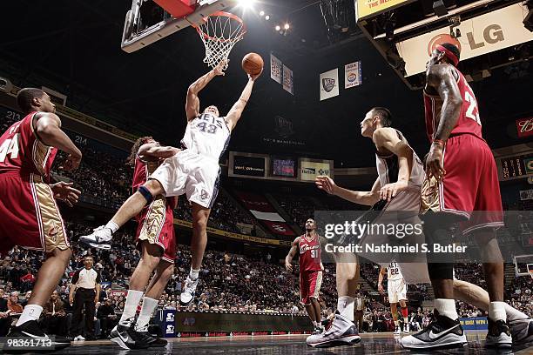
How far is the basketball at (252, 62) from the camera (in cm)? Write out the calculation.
Edge pixels: (252, 52), (252, 76)
True size ≈ 27.1 cm
Apparent size = 76 − 52 = 24 px
Focal length ≈ 420 px
Distance = focal length × true size ÷ apparent size = 420 × 27.1 ÷ 24 = 474.2 cm
